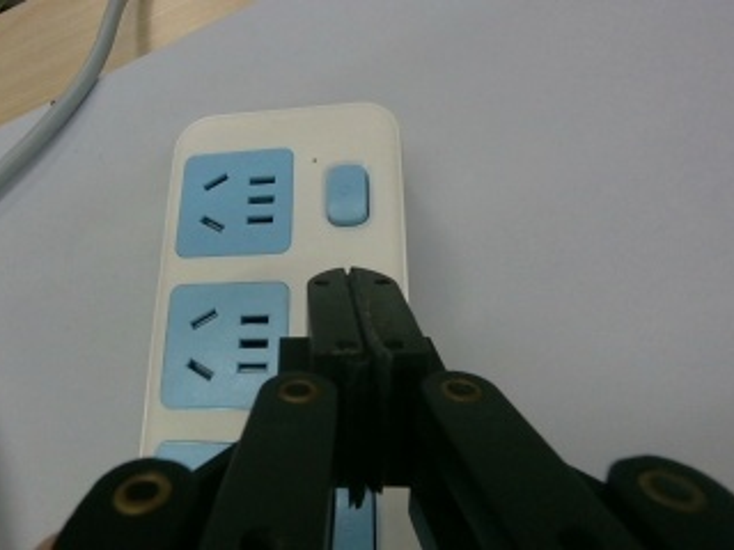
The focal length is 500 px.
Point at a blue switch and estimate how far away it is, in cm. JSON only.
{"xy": [345, 198], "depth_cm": 13.9}
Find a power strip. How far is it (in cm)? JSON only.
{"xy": [285, 211], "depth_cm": 14.2}
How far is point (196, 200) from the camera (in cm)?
14.8
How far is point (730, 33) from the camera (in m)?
0.173
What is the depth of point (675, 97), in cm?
16.8
